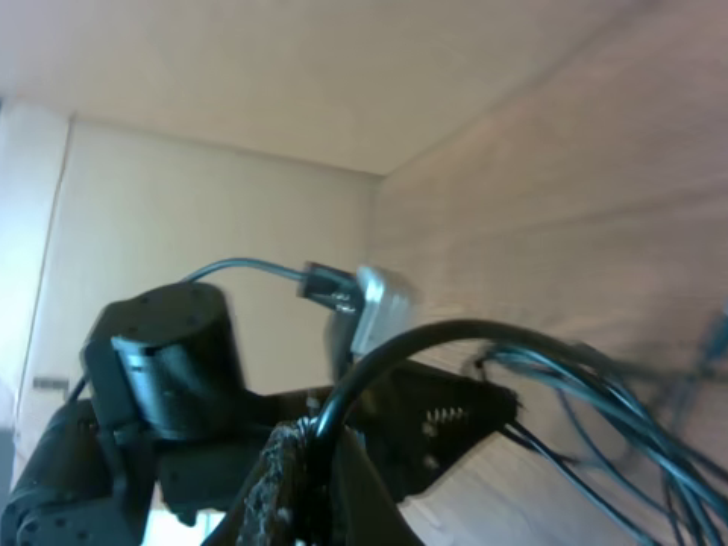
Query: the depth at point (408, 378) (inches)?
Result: 10.6 in.
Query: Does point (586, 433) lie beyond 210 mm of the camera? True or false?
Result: True.
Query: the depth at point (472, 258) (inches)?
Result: 24.7 in.
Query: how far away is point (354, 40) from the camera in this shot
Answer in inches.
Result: 20.3 in.
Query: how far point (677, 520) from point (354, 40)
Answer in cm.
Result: 49.0 cm.
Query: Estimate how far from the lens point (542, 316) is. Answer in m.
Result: 0.482 m.
